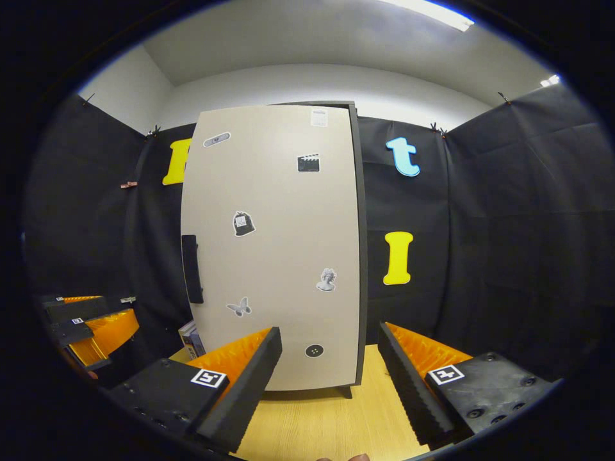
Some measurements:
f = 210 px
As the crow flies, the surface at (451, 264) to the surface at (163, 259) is 154 cm.
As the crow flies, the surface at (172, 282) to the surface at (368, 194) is 110 cm.
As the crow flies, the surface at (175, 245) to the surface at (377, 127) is 133 cm.
